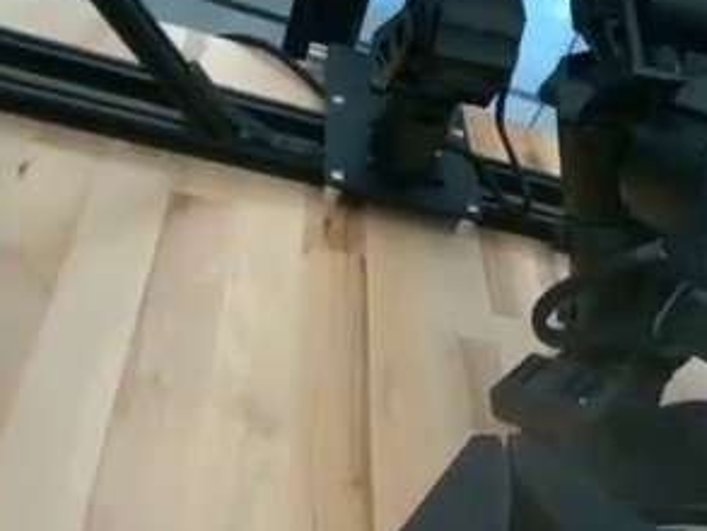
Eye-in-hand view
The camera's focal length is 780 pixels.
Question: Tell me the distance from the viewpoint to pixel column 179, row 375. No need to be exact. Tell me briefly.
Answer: It's roughly 44cm from the lens.

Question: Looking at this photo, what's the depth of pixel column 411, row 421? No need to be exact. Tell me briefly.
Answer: Around 46cm.

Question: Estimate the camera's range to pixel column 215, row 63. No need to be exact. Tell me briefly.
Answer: It's roughly 68cm from the lens.

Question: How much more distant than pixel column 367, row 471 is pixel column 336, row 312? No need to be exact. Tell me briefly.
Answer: It's 9cm farther away.

